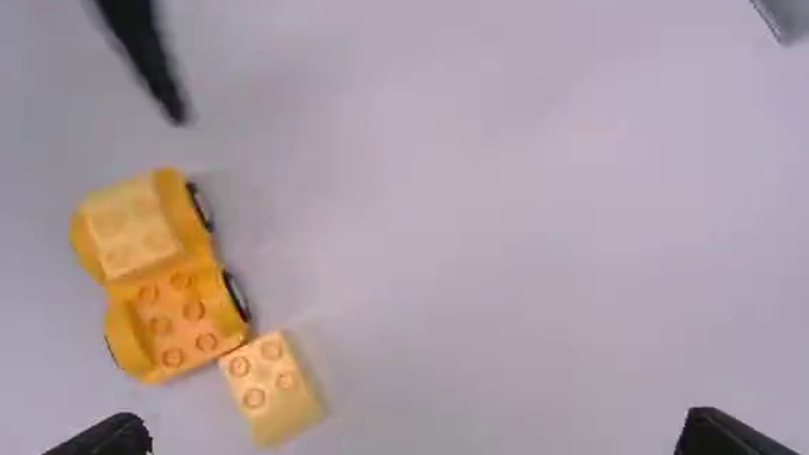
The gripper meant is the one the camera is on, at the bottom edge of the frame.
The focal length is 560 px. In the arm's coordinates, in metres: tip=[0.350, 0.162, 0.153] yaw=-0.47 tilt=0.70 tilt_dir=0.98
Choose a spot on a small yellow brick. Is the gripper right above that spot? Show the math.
Small yellow brick: pixel (271, 388)
Going straight down, the gripper lands at: (378, 398)
Error right in the picture ≈ -0.050 m
Error up in the picture ≈ 0.005 m
Picture right, in the arm's axes = (cos(yaw), sin(yaw)) = (cos(-0.47), sin(-0.47)) = (0.892, -0.453)
Picture up, in the arm's axes = (-sin(yaw), cos(yaw)) = (0.453, 0.892)
Move = error right × picture right + error up × picture up = -0.050 × (0.892, -0.453) + 0.005 × (0.453, 0.892) = (-0.042, 0.027) m
Goal = tip + move = (0.350, 0.162) + (-0.042, 0.027) = (0.308, 0.189) m
Distance to move = √((-0.042)² + 0.027²) = 0.050 m
Lined up (within 0.02 m)? 0.050 ≥ 0.02, so no
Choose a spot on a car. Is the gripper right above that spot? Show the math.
Car: pixel (170, 303)
Going straight down, the gripper lands at: (378, 398)
Error right in the picture ≈ -0.098 m
Error up in the picture ≈ 0.045 m
Picture right, in the arm's axes = (cos(yaw), sin(yaw)) = (cos(-0.47), sin(-0.47)) = (0.892, -0.453)
Picture up, in the arm's axes = (-sin(yaw), cos(yaw)) = (0.453, 0.892)
Move = error right × picture right + error up × picture up = -0.098 × (0.892, -0.453) + 0.045 × (0.453, 0.892) = (-0.067, 0.085) m
Goal = tip + move = (0.350, 0.162) + (-0.067, 0.085) = (0.283, 0.247) m
Distance to move = √((-0.067)² + 0.085²) = 0.108 m
Lined up (within 0.02 m)? 0.108 ≥ 0.02, so no
